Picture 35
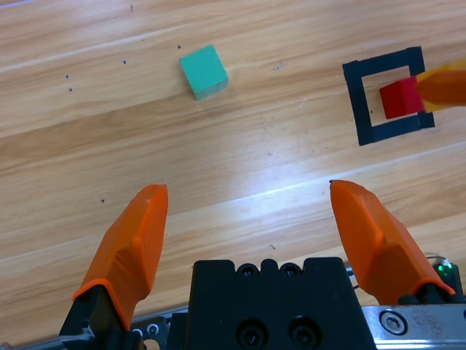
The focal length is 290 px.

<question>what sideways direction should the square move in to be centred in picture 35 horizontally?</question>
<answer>left</answer>
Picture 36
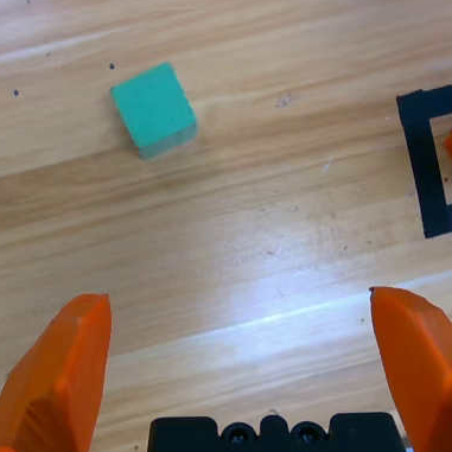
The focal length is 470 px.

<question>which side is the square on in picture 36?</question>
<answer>right</answer>
